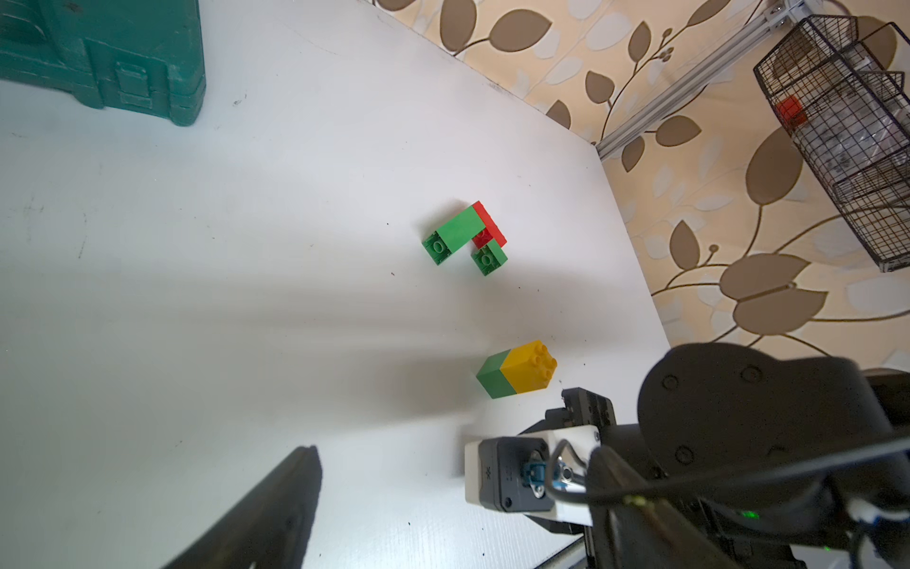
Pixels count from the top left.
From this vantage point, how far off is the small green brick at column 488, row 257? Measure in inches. Approximately 15.5 inches.
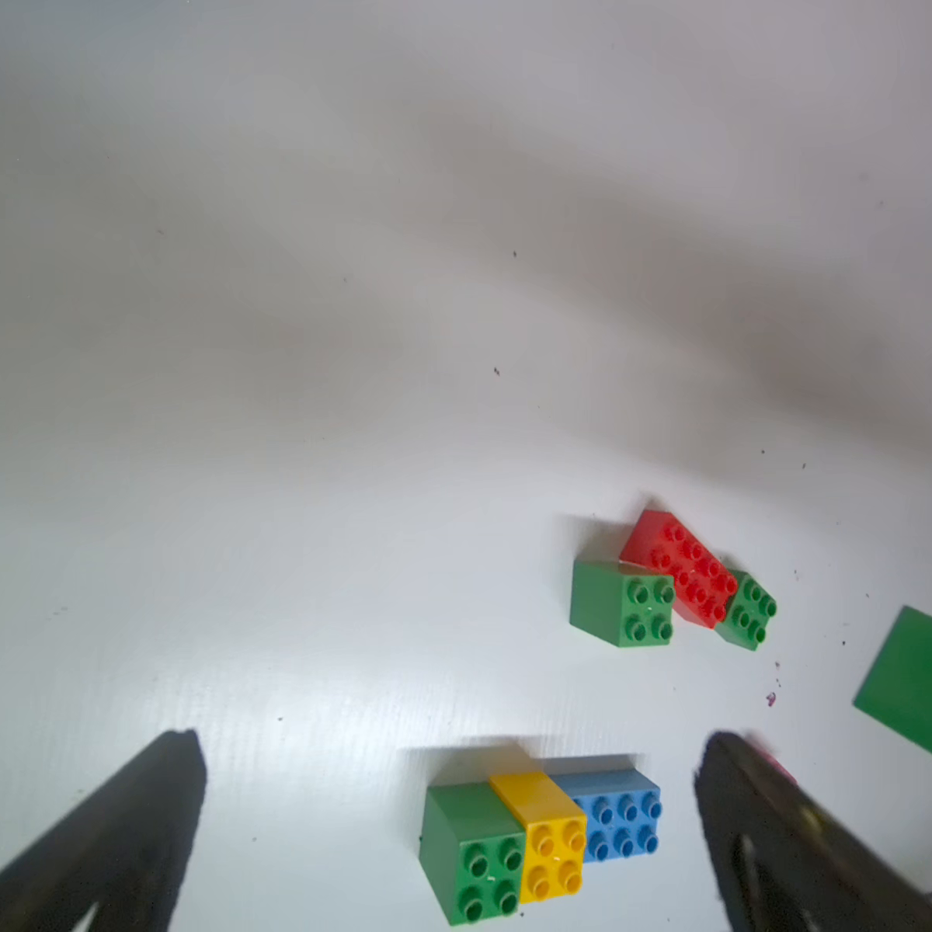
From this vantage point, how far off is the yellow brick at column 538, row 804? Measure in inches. Approximately 9.1 inches.
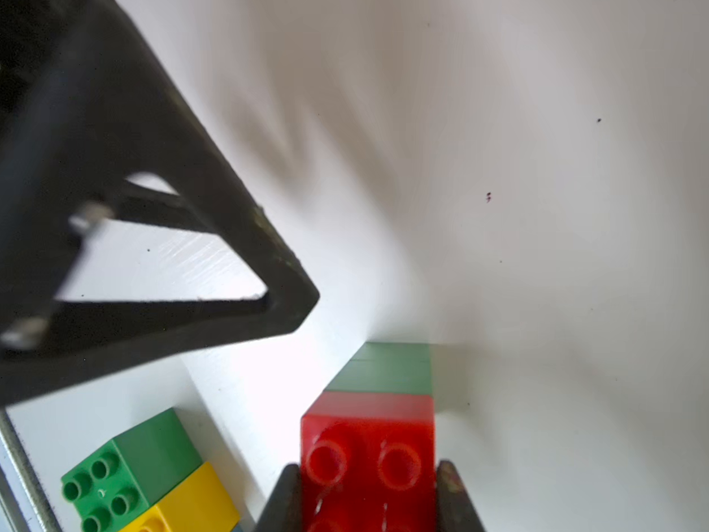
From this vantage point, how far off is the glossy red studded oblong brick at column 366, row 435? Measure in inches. Approximately 3.4 inches.
